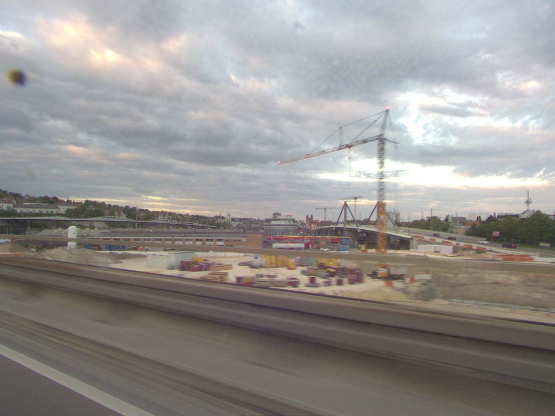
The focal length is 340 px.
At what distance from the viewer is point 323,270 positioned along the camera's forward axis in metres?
66.2

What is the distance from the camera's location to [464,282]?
241 feet

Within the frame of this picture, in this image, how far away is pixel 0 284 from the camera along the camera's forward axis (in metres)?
6.52

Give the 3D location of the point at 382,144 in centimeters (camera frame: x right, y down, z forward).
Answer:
(2295, -1341, 7474)

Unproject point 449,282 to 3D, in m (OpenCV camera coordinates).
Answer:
(37.52, 15.72, 74.44)

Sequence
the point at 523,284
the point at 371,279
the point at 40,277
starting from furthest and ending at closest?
the point at 523,284 → the point at 371,279 → the point at 40,277

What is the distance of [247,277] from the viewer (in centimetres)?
4969

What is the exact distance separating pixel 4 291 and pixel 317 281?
4968 centimetres

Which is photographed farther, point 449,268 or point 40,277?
point 449,268

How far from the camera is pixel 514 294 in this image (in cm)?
6729

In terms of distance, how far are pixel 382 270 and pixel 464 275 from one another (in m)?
19.2

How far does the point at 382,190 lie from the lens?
74500 millimetres

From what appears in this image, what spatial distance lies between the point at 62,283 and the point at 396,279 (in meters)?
73.3

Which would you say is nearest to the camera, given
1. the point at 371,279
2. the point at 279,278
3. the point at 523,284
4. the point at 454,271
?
the point at 279,278

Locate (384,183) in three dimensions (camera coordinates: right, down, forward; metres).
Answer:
(23.46, -5.11, 74.61)

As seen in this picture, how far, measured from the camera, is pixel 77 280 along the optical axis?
4802 mm

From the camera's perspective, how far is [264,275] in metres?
58.2

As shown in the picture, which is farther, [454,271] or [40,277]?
[454,271]

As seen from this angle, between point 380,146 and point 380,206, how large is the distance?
41.3 ft

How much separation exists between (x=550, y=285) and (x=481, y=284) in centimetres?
1153

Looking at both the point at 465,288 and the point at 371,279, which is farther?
the point at 465,288

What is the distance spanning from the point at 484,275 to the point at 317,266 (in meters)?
36.0

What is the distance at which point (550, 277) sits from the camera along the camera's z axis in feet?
221
